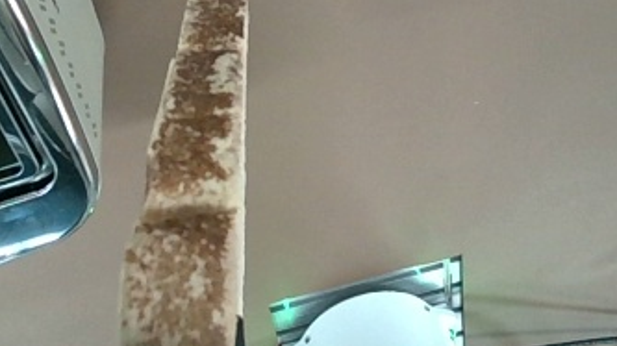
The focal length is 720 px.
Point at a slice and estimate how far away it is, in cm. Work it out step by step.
Position in the image: (191, 226)
Edge pixels: (125, 252), (244, 256)
Span in pixels = √((244 − 125)² + (256 − 252)²) = 119 px
Actual span ≈ 2.2 cm
Depth = focal length × actual span / span in pixels = 720 × 2.2 / 119 = 13.3 cm
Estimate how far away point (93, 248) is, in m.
0.627
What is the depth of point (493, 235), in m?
0.700
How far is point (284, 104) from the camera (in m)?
0.578
